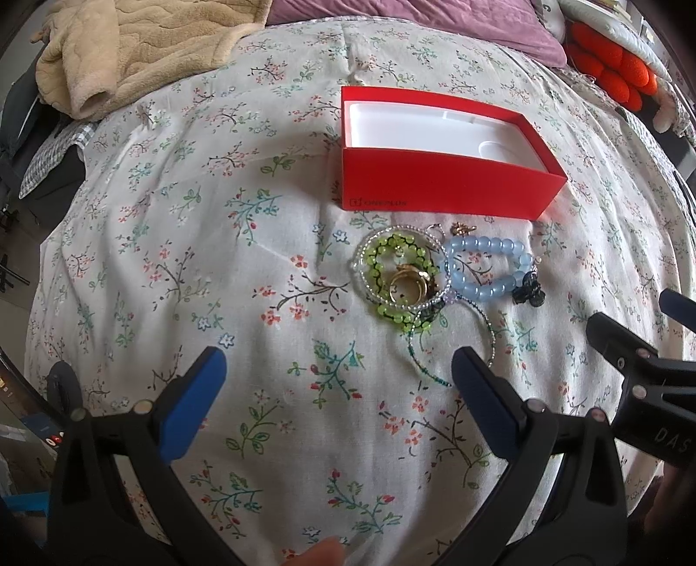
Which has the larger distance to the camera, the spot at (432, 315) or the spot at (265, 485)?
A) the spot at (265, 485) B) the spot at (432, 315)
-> B
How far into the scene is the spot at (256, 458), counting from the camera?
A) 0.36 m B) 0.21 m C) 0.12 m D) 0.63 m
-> C
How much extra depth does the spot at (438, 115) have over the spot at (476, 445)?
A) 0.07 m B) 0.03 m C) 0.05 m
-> A
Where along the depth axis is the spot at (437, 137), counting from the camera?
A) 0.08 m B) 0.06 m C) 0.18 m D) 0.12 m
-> C
